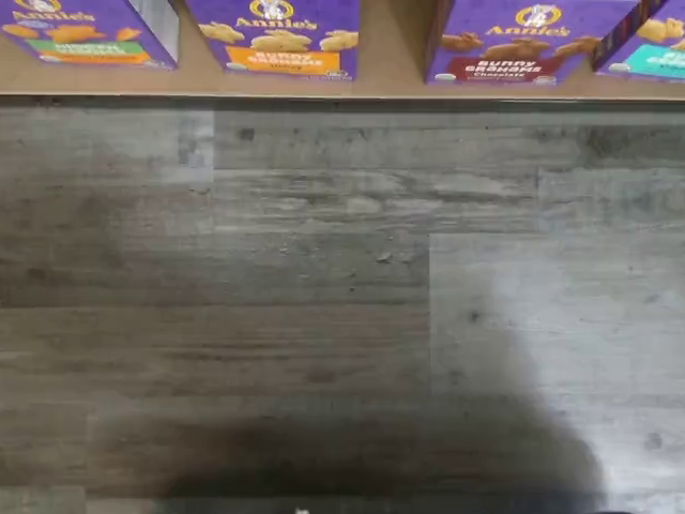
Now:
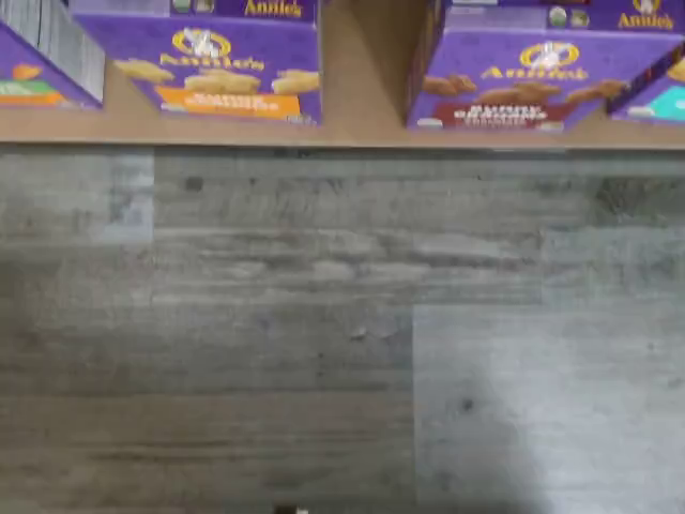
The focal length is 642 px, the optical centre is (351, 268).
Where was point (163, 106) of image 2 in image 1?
[228, 64]
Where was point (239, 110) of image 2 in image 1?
[289, 66]
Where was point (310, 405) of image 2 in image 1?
[344, 316]
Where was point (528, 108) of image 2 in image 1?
[525, 63]
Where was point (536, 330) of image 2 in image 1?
[533, 255]
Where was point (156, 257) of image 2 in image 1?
[217, 193]
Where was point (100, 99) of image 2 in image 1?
[175, 57]
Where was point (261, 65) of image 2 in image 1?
[314, 26]
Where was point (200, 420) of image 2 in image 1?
[254, 327]
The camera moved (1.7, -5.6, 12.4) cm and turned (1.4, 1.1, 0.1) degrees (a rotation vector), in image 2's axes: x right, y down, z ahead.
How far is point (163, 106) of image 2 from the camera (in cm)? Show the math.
Same point in image 1: (228, 64)
Lens distortion: small
Without the rotation = (228, 64) rotated by (-1.4, -1.1, -0.1) degrees = (216, 81)
Shift in x = 216 - 163 = 53 px
Pixels from centre = 216 - 351 = -135 px
Depth = (focal length * move right - pixels from centre * move ahead) / shift = (642 * 1.7 - (-135) * 12.4) / 53 = (1091.4 - (-1674)) / 53 = 2765.4 / 53 = 52.2 cm
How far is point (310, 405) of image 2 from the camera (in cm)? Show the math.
Same point in image 1: (344, 316)
Lens distortion: small
Without the rotation = (344, 316) rotated by (-1.4, -1.1, -0.1) degrees = (332, 332)
Shift in y = 332 - 405 = -73 px
Pixels from centre = 332 - 268 = 64 px
Depth = (focal length * move down - pixels from centre * move ahead) / shift = (642 * (-5.6) - 64 * 12.4) / (-73) = (-3595.2 - 793.6) / (-73) = -4388.8 / (-73) = 60.1 cm
